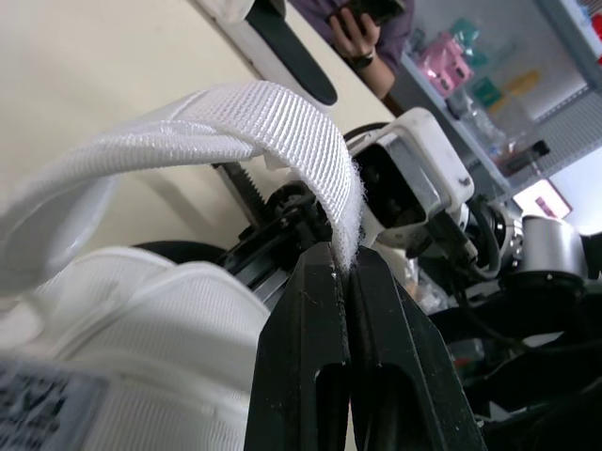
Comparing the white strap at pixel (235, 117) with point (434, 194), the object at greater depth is point (434, 194).
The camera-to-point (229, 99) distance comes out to 3 in.
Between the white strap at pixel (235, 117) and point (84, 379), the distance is 3 in.
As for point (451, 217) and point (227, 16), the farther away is point (227, 16).
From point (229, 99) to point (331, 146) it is 1 in.
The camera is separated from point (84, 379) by 3 in.
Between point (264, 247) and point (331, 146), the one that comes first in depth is point (331, 146).
